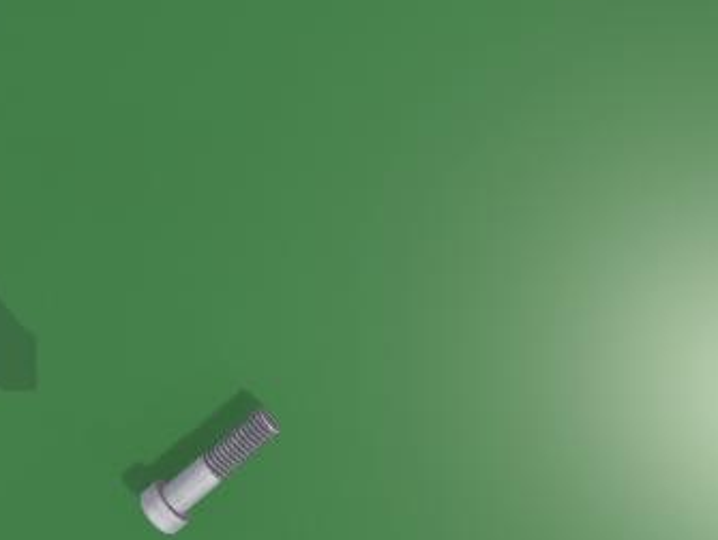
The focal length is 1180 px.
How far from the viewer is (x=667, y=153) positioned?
0.21 metres

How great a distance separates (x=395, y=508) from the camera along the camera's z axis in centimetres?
21.9

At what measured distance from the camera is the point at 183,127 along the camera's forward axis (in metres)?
0.20

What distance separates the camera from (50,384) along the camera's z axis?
0.21 meters

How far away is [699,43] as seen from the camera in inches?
7.97

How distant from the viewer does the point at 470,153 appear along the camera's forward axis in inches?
8.04

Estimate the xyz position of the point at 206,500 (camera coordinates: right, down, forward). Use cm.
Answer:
(-2.8, 4.2, 21.6)

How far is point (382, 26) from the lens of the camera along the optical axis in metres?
0.20

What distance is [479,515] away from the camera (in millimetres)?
221

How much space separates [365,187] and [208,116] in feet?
0.10

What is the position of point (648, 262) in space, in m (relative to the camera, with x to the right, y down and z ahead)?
(0.051, -0.001, 0.211)

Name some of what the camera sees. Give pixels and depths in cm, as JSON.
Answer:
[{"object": "bolt", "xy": [206, 472], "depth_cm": 20.7}]
